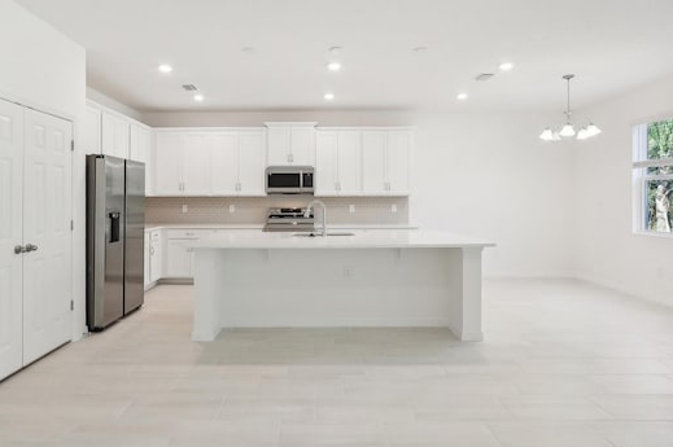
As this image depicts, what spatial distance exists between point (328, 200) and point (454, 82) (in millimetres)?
2656

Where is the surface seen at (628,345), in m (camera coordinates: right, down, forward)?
(2.50, 1.04, 3.87)

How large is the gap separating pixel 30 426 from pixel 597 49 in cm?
535

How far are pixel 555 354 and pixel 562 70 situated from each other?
3087mm

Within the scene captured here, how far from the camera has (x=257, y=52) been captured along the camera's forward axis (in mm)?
4041

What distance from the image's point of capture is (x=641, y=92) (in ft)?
18.4

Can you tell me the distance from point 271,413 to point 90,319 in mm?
2357

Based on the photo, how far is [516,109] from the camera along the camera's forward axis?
682cm

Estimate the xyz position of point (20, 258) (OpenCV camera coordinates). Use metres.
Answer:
(-2.30, 0.25, 2.99)

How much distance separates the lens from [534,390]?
2931mm

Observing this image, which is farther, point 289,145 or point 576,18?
point 289,145

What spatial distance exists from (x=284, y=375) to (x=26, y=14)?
3.31 metres

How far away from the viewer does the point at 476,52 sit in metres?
4.17

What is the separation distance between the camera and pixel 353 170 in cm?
655

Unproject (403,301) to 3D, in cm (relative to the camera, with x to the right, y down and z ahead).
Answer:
(66, 76, 429)

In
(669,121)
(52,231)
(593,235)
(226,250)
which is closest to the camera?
(52,231)

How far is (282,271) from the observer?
13.8 ft

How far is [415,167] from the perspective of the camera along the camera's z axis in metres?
7.04

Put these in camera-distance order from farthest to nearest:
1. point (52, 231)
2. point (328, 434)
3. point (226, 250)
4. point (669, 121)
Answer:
1. point (669, 121)
2. point (226, 250)
3. point (52, 231)
4. point (328, 434)

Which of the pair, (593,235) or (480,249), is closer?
(480,249)

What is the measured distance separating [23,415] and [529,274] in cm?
685

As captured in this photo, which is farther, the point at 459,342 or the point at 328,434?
the point at 459,342

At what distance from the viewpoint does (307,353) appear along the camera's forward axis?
11.6ft
